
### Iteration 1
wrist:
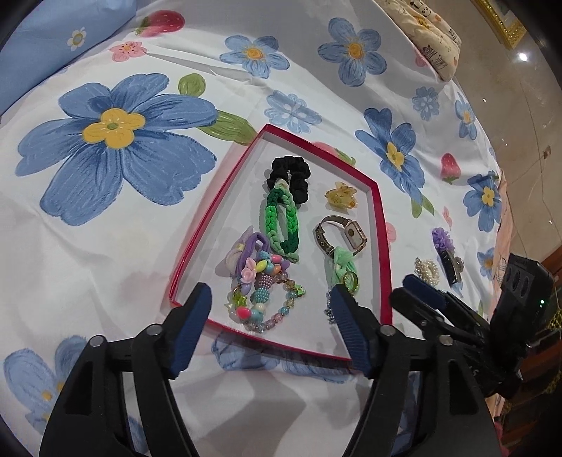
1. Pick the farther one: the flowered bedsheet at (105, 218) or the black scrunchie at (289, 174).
The black scrunchie.

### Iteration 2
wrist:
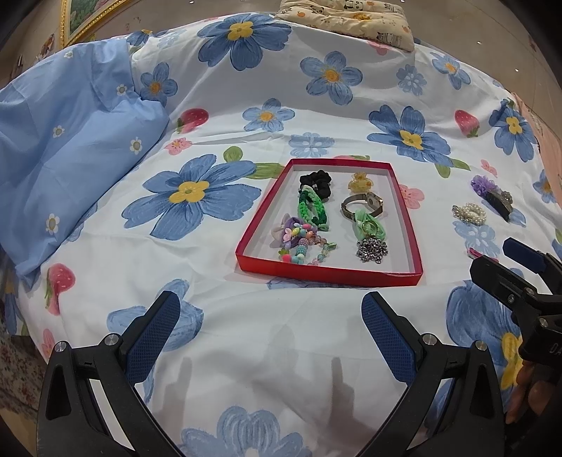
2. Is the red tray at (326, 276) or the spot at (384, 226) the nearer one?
The red tray at (326, 276).
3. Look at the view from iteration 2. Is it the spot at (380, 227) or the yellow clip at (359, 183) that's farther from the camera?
The yellow clip at (359, 183).
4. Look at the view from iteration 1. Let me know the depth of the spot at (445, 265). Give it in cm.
39.0 centimetres.
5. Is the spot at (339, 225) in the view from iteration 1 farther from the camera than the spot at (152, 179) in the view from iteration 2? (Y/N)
N.
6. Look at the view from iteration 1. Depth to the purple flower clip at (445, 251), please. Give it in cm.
39.3 centimetres.
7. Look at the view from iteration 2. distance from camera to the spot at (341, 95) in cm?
50.3 centimetres.
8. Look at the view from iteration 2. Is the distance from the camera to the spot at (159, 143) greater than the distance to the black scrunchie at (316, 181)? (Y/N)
Y.
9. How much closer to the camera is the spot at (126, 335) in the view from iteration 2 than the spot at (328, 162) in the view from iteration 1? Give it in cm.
27.3 centimetres.
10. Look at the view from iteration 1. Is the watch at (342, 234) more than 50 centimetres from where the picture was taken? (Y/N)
N.
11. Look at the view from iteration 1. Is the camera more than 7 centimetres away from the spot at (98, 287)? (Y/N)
Y.
